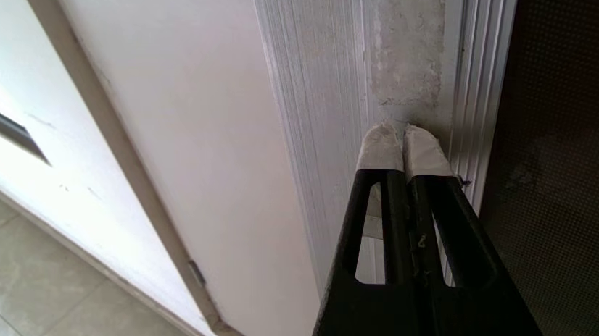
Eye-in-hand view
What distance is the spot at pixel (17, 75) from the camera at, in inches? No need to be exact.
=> 37
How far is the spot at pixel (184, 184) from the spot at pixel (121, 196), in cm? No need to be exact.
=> 25
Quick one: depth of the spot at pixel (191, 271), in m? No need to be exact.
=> 1.18
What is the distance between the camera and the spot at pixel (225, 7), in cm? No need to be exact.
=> 47
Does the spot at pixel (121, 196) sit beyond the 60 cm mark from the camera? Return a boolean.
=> True
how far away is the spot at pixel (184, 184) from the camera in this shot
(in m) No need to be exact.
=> 0.85
